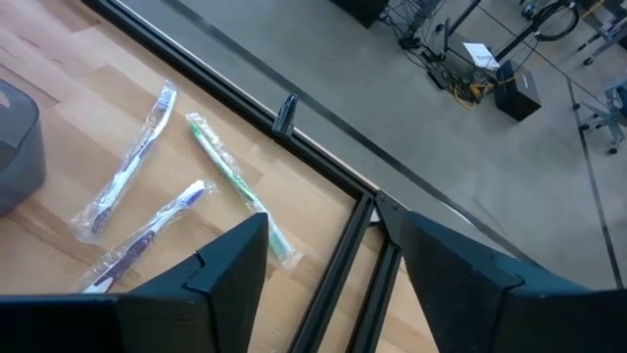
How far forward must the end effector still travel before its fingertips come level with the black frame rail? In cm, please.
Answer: 26.7
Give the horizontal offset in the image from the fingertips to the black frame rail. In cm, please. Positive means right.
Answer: 7.2
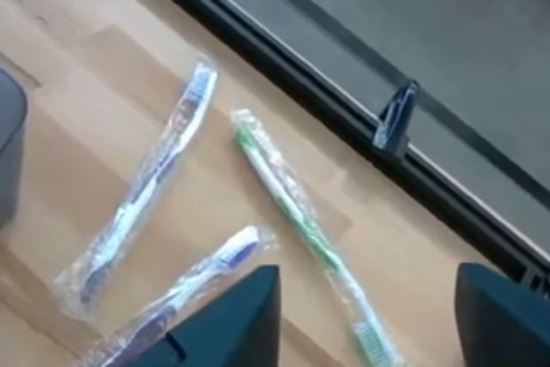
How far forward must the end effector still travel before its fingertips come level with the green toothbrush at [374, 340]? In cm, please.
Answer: 19.0
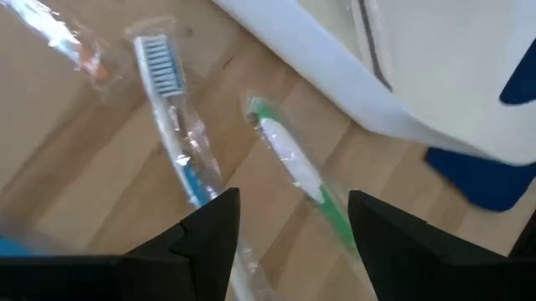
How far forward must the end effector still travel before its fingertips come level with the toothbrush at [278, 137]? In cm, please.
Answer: 5.4
